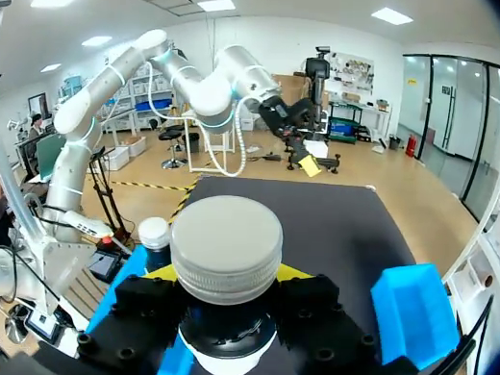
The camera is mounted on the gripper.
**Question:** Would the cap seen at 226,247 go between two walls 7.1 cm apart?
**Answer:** yes

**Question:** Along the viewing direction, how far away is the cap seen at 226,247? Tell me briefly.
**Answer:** The cap seen at 226,247 lies at roughly 6.9 cm from the camera.

